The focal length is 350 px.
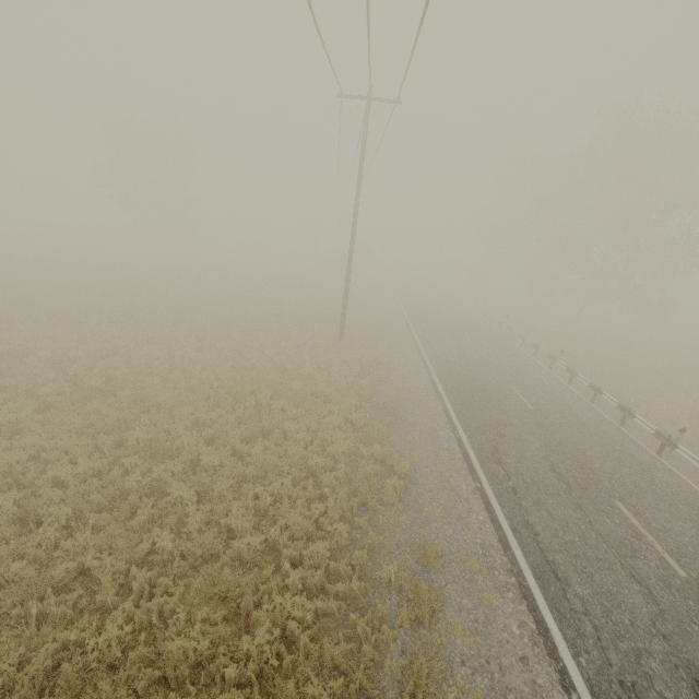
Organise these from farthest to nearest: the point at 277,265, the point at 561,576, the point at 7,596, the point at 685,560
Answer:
1. the point at 277,265
2. the point at 685,560
3. the point at 561,576
4. the point at 7,596

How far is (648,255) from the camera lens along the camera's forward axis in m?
28.2

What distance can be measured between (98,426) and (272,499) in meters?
5.82

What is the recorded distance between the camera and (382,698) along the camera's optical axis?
526 cm

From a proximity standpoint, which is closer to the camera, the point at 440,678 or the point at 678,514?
the point at 440,678

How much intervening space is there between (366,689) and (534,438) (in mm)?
9746

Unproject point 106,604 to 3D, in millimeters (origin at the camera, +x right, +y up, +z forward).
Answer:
(-4207, -4415, 6051)

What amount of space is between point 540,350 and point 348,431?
15.3 m

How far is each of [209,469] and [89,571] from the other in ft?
10.1

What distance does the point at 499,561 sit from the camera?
773 centimetres

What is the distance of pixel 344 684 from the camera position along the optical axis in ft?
17.8

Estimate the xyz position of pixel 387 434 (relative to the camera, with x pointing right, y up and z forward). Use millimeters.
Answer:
(1284, -2885, 11914)

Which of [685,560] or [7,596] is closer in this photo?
[7,596]

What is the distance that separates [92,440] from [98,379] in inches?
109

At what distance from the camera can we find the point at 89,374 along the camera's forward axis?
12781 millimetres

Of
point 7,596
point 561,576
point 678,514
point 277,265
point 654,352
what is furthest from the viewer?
point 277,265

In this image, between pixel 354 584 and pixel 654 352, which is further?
pixel 654 352
